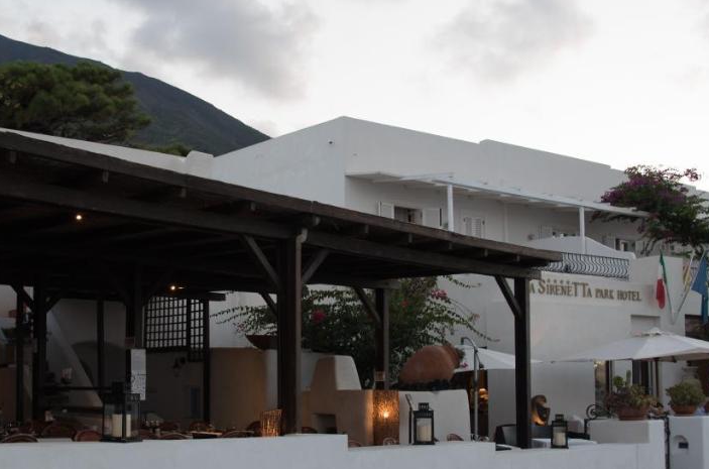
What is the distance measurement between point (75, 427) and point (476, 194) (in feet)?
48.5

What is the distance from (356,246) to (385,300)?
16.8ft

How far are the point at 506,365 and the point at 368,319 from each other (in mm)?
2835

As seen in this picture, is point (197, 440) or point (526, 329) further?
point (526, 329)

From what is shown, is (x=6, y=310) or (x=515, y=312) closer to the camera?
(x=515, y=312)

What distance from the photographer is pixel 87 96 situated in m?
32.9

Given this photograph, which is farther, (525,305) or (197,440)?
(525,305)

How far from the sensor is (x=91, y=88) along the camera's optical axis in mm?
33434

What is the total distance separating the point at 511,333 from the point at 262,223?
11.6 m

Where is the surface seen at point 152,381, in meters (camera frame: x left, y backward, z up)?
(3.87, -19.54, -2.82)

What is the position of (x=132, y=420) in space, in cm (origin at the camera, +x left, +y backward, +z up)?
(187, -860, -157)

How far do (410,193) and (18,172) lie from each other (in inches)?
659

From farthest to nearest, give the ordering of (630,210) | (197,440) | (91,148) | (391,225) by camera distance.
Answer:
(630,210), (91,148), (391,225), (197,440)

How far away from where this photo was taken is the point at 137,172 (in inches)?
338

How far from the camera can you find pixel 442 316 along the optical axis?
2018 centimetres

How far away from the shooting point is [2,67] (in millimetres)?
27959

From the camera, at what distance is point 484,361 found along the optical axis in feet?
60.4

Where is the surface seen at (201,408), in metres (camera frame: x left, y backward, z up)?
(2.77, -18.43, -3.15)

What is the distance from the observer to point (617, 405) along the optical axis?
1678cm

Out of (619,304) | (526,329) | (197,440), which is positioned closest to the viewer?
(197,440)

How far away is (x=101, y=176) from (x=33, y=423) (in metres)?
5.75

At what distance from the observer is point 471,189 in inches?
962

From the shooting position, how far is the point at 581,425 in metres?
18.5
